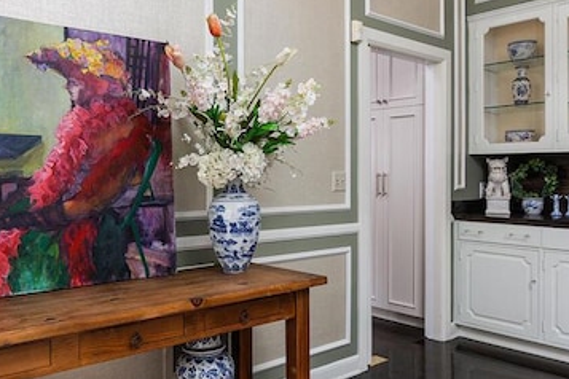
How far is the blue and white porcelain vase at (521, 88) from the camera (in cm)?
401.6
